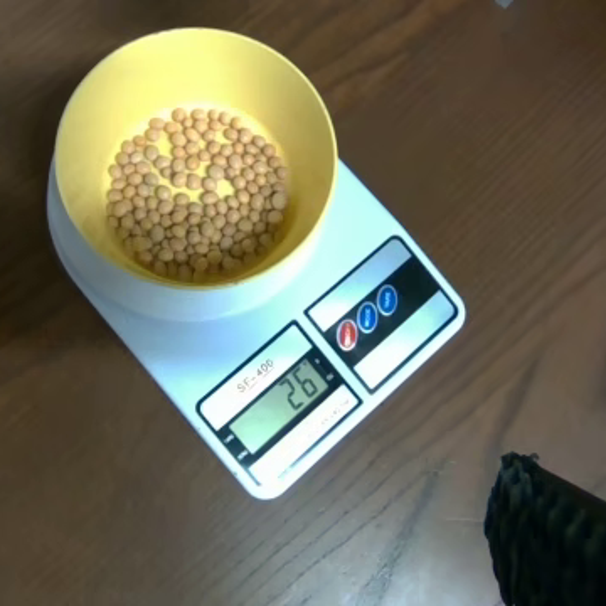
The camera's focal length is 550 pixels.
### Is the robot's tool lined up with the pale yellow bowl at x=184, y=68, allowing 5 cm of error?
Nope.

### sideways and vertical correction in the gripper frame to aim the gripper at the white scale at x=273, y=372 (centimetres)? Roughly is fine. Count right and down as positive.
(2, 8)

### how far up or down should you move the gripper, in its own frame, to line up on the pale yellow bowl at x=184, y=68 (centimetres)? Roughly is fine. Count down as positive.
-6

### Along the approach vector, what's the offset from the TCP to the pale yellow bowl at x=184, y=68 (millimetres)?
208

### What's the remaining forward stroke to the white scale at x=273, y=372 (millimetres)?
162

